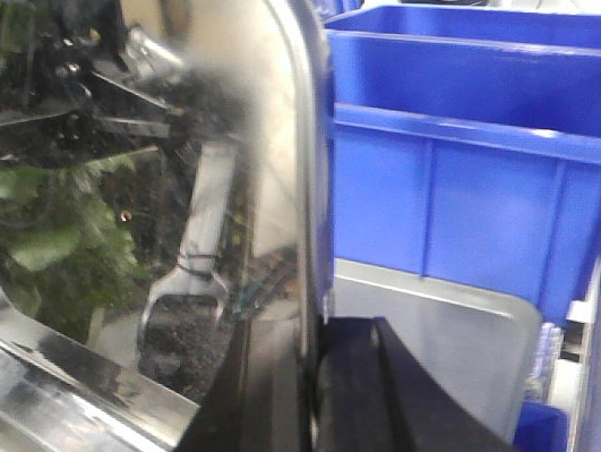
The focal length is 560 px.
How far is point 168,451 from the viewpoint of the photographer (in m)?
0.24

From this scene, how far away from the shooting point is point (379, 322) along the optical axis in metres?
0.11

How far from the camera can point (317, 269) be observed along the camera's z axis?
0.353 ft

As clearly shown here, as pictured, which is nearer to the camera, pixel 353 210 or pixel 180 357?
pixel 180 357

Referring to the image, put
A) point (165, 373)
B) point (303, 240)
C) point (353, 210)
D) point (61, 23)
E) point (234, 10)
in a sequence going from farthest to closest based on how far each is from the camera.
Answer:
point (353, 210) → point (165, 373) → point (61, 23) → point (234, 10) → point (303, 240)

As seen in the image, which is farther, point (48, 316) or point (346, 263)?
point (346, 263)

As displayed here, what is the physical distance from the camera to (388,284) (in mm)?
544

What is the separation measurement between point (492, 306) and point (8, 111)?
426 millimetres

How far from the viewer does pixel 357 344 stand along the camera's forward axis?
10.6 cm

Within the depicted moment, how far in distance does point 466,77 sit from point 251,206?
2.215 ft

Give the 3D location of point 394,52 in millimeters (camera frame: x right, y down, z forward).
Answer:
(132, -244, 780)

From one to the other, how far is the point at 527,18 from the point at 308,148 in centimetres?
90.0

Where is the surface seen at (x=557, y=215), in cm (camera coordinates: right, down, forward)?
(18.8, -0.8, 41.1)

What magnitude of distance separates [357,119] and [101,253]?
31.9 centimetres

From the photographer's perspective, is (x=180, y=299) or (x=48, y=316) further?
(x=48, y=316)

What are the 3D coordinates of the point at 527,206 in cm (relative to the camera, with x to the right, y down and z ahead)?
(16.9, -1.5, 41.9)

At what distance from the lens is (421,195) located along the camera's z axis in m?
0.46

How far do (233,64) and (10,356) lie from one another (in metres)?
0.22

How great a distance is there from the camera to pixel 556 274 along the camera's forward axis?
43.6 centimetres

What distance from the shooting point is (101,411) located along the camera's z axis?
0.25 m

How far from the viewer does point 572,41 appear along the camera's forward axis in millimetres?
852

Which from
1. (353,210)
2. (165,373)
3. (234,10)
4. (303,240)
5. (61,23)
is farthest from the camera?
(353,210)

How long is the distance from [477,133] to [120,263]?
1.033 feet
